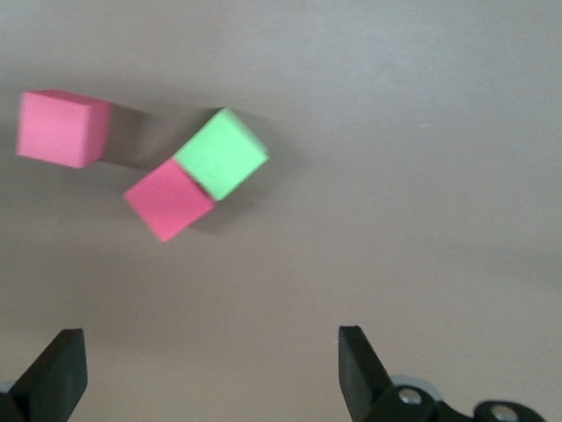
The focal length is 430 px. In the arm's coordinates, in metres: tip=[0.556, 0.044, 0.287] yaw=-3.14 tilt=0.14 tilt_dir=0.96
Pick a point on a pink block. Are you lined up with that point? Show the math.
Pink block: at (166, 198)
Spot straight below the gripper: (251, 169)
Gap right in the image ~ -0.074 m
Gap up in the image ~ -0.015 m
Image right, in the arm's axes = (cos(yaw), sin(yaw)) = (cos(-3.14), sin(-3.14)) = (-1.000, -0.002)
Image up, in the arm's axes = (-sin(yaw), cos(yaw)) = (0.002, -1.000)
Move = gap right * image right + gap up * image up = -0.074 * (-1.000, -0.002) + (-0.015) * (0.002, -1.000) = (0.074, 0.015) m
New position = tip + move = (0.556, 0.044) + (0.074, 0.015) = (0.630, 0.059) m
Distance to move = sqrt(0.074**2 + 0.015**2) = 0.076 m
Lined up (within 0.02 m)? 0.076 >= 0.02, so no
